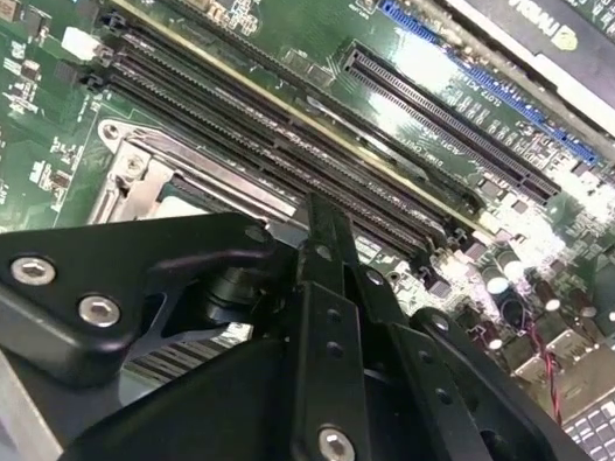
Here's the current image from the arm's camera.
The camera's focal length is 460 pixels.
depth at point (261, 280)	108 millimeters
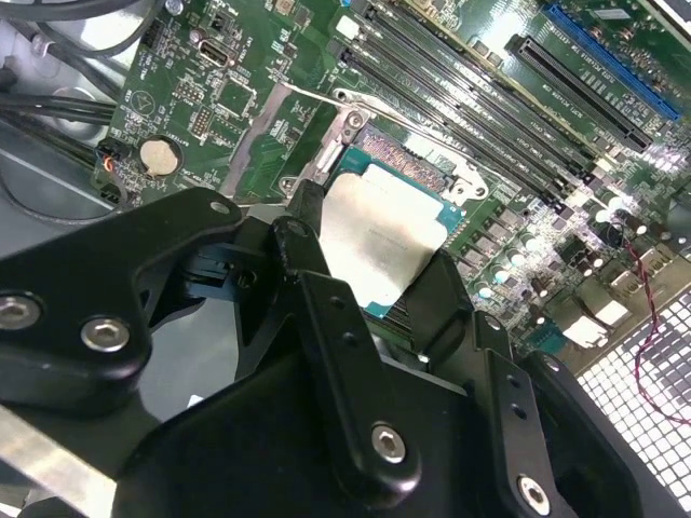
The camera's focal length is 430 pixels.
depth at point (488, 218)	252 millimeters
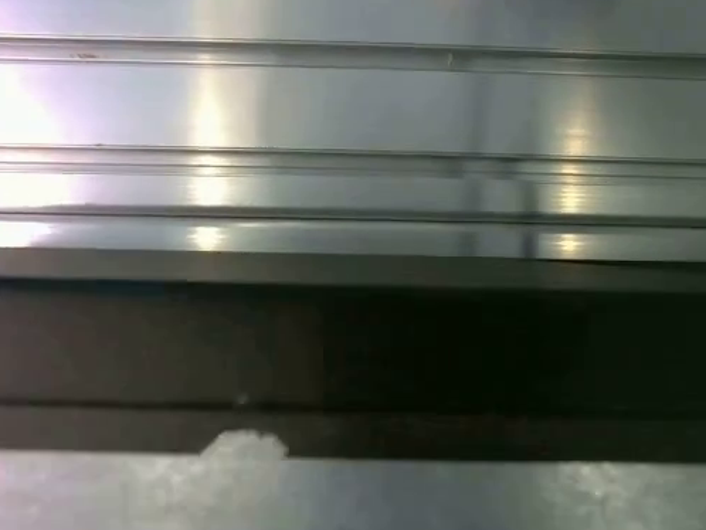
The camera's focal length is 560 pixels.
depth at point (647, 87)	215 millimeters
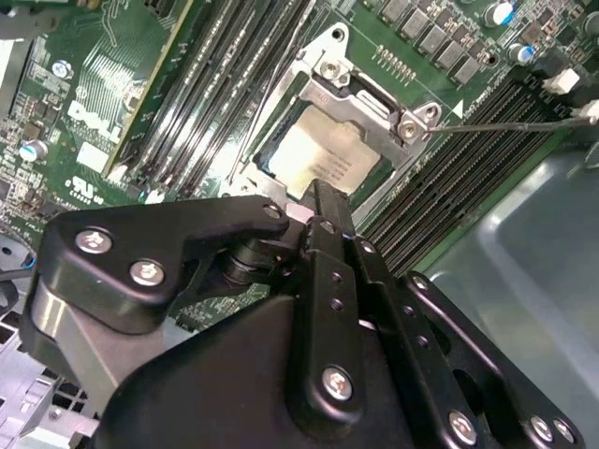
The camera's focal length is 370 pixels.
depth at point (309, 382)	60 millimeters
